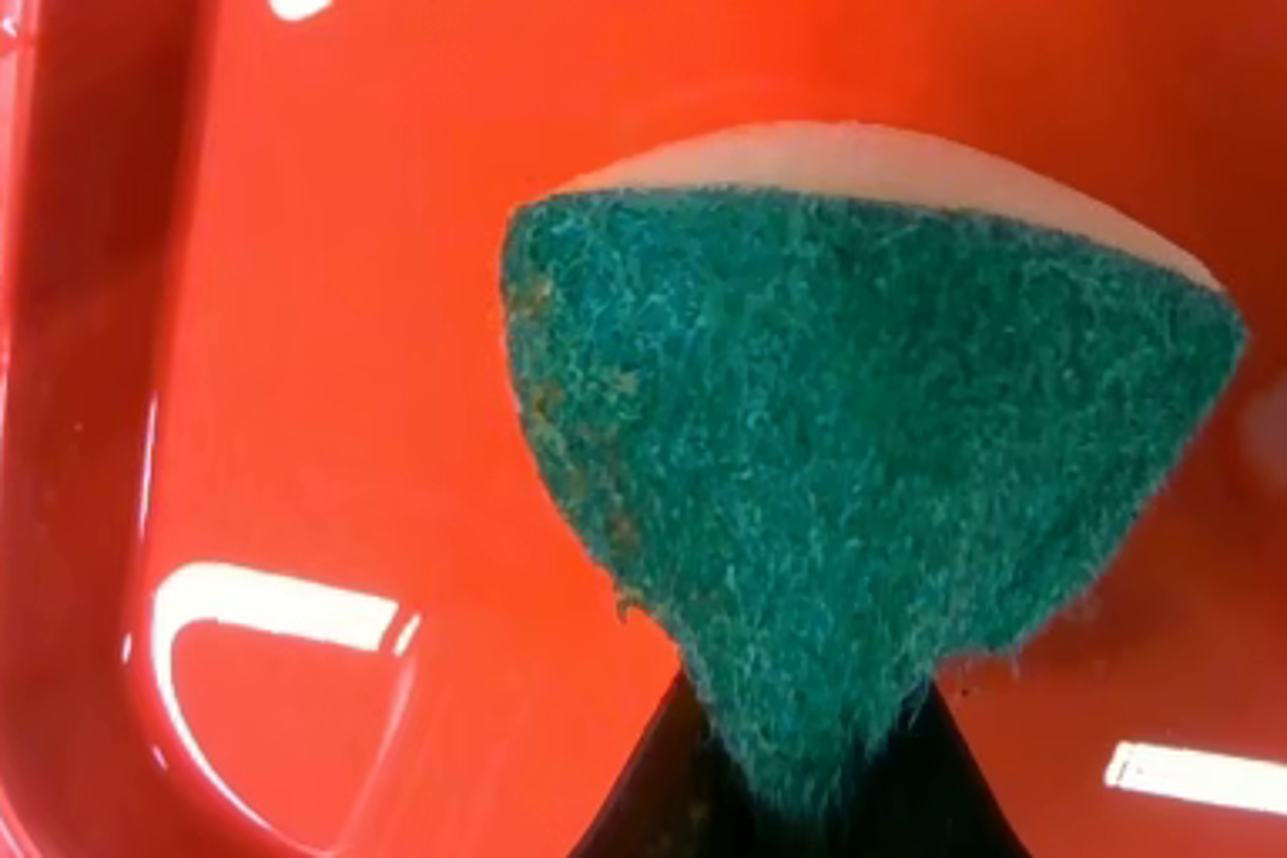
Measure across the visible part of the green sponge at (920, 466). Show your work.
True size ≈ 3.9 cm
Opposite edges: (683, 192), (1050, 615)
Size in the image = √((1050 - 683)² + (615 - 192)²) = 560 px
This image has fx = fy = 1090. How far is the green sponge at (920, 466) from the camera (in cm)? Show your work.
Distance from the camera = focal length × true size / size in the image = 1090 × 3.9 / 560 = 7.6 cm
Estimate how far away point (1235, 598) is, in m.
0.140
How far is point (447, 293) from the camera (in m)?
0.125
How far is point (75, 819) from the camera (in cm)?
12.8
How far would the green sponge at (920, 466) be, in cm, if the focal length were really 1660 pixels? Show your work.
Distance from the camera = focal length × true size / size in the image = 1660 × 3.9 / 560 = 11.6 cm
